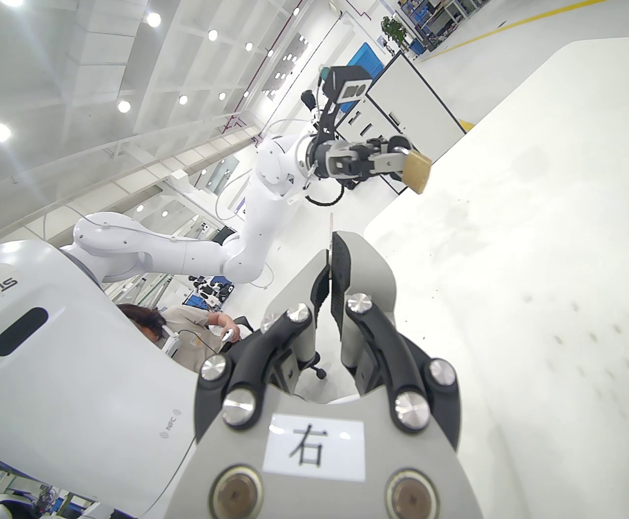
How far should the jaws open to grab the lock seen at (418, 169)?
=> The true width of the lock seen at (418, 169) is 32 millimeters.
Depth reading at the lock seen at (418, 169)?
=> Measured from the camera, the lock seen at (418, 169) is 266 millimeters away.
